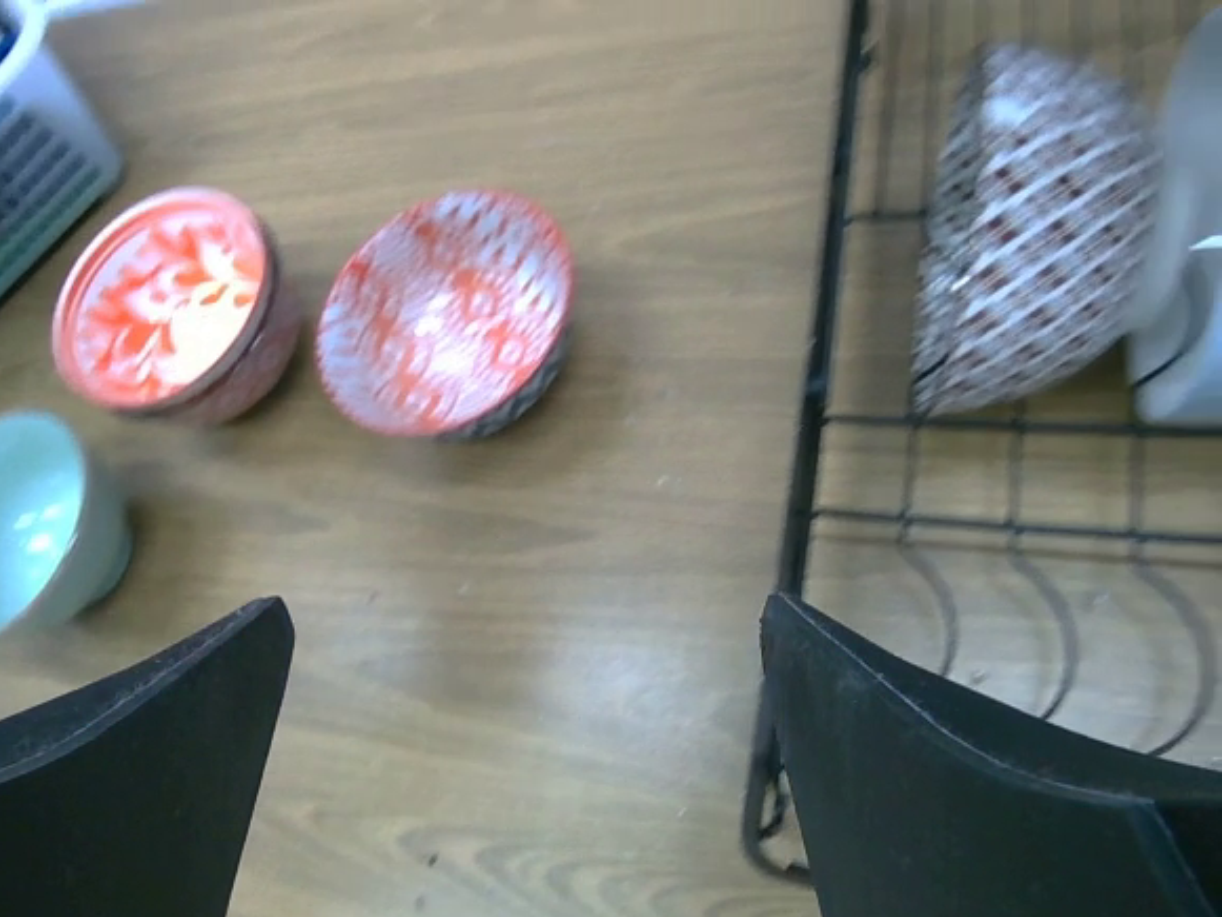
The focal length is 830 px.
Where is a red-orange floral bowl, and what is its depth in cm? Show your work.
Position in the image: (177, 316)
Opposite edges: (135, 414), (233, 198)
Apparent size = √((233 - 135)² + (414 - 198)²) = 237 px
True size ≈ 11.5 cm
Distance = focal length × true size / apparent size = 830 × 11.5 / 237 = 40.3 cm
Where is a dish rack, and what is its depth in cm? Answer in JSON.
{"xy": [1023, 547], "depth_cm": 29.4}
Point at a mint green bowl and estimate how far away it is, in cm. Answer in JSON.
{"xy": [17, 537], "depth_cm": 43.0}
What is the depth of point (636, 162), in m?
0.408
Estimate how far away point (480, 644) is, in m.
0.352
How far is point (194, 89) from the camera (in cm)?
55.3
